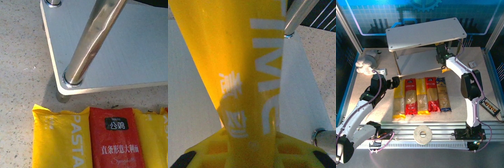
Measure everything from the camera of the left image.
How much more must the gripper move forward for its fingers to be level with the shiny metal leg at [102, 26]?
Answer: About 9 cm, forward only.
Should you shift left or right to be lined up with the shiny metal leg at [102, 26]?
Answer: From what I can see, right.
